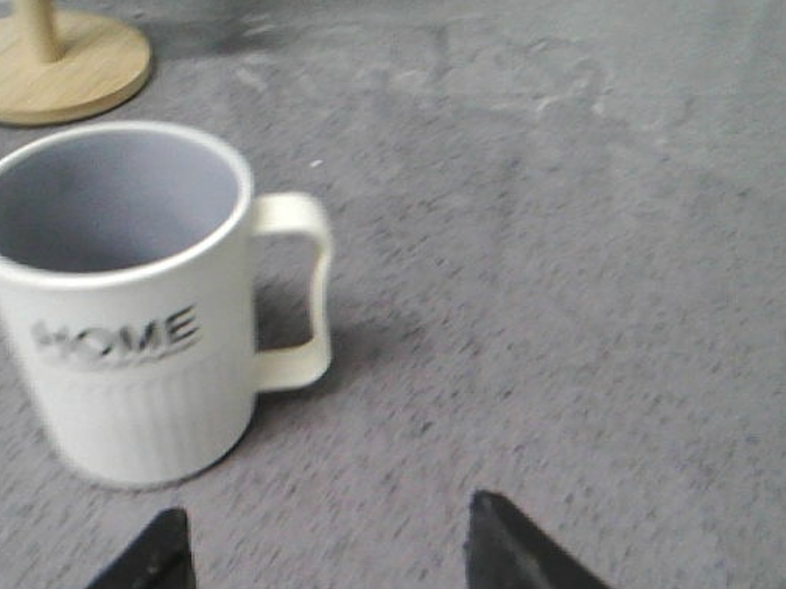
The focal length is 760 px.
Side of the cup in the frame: left.
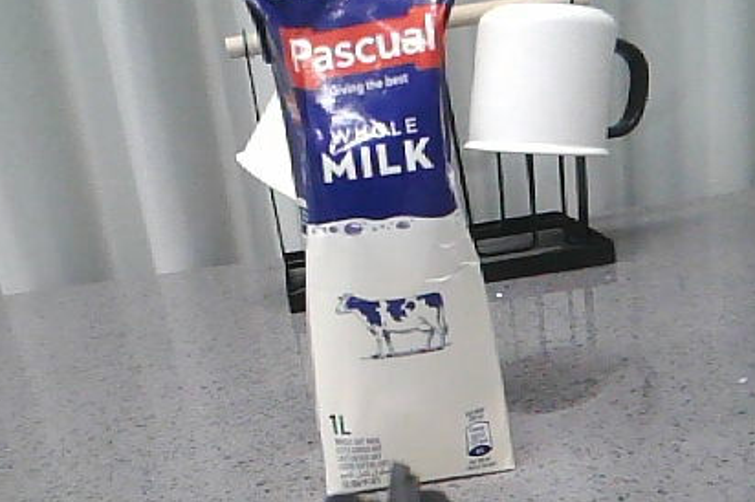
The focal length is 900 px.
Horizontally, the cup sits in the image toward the right.
